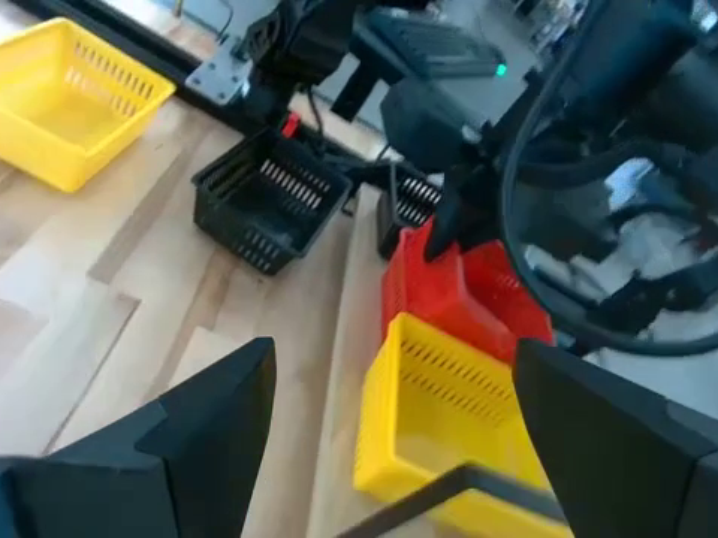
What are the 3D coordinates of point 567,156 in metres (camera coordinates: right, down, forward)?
(0.120, -0.065, 0.279)

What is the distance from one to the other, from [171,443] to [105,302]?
0.32 meters

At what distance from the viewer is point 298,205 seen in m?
0.54

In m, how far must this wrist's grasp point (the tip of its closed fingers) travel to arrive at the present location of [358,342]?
0.29

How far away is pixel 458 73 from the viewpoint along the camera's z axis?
989mm

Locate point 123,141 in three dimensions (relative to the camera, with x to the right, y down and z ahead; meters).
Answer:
(-0.201, -0.109, 0.410)

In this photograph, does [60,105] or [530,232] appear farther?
[60,105]

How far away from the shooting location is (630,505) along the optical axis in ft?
0.23

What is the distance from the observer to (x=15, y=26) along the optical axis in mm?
475

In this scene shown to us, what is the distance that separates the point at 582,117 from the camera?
27.2cm

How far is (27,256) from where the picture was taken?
1.090 feet

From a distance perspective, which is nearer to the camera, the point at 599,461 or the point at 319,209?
the point at 599,461

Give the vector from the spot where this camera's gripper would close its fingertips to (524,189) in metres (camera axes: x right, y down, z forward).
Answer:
(0.088, -0.067, 0.176)

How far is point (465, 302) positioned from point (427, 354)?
0.160ft

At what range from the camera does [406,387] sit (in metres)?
0.37

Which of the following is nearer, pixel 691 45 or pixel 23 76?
pixel 691 45

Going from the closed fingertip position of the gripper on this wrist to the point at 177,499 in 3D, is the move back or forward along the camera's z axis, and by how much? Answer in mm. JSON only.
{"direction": "back", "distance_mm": 50}

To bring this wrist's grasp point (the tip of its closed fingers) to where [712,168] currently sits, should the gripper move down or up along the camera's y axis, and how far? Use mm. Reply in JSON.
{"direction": "up", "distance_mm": 67}

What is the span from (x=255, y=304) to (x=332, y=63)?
0.27 metres

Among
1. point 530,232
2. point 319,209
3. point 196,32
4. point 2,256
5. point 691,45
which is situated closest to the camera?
point 691,45

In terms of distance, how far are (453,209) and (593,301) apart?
536 mm

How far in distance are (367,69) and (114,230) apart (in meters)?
0.68

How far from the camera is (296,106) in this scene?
26.95 inches

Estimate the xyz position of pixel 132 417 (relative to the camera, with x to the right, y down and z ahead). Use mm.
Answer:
(-32, 21, 68)

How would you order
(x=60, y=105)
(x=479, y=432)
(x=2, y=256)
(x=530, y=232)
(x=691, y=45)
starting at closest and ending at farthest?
(x=691, y=45)
(x=530, y=232)
(x=2, y=256)
(x=479, y=432)
(x=60, y=105)

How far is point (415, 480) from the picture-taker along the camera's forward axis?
0.27 meters

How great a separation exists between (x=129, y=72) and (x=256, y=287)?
0.24 meters
